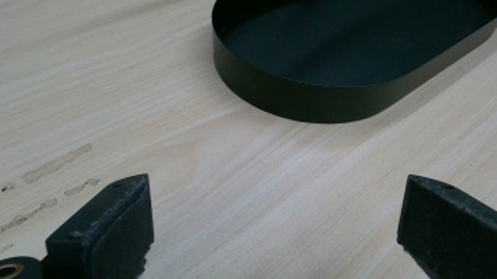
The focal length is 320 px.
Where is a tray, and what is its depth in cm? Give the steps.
Position in the image: (321, 58)
Edges: (215, 60), (457, 60)
Apparent span = 457 - 215 = 242 px
Real span ≈ 18.8 cm
Depth = focal length × real span / apparent span = 320 × 18.8 / 242 = 24.9 cm
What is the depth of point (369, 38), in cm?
26.9
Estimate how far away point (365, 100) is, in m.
0.197
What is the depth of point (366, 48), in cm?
25.9
